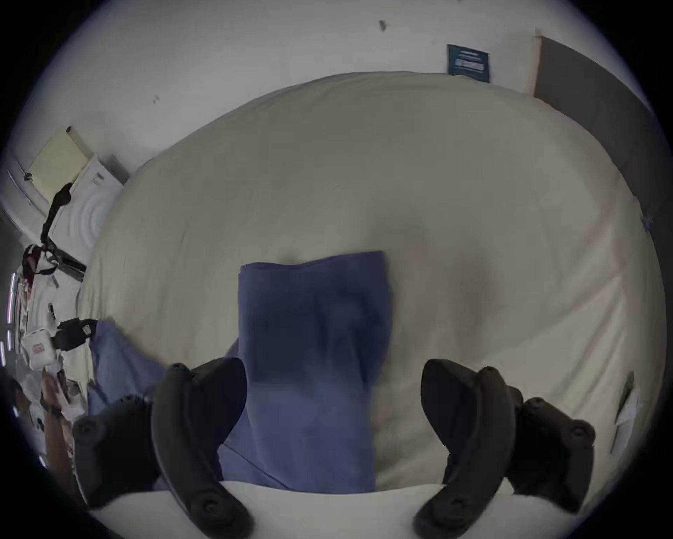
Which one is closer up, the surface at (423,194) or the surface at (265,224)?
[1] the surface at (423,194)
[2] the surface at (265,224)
1
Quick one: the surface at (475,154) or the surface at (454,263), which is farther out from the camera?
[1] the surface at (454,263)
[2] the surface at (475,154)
2
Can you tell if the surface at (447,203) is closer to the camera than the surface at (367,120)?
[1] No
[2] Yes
2
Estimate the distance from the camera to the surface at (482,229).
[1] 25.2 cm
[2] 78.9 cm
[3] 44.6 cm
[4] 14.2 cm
4
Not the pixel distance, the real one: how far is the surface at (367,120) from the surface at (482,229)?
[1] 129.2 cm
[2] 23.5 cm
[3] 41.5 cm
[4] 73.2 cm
2
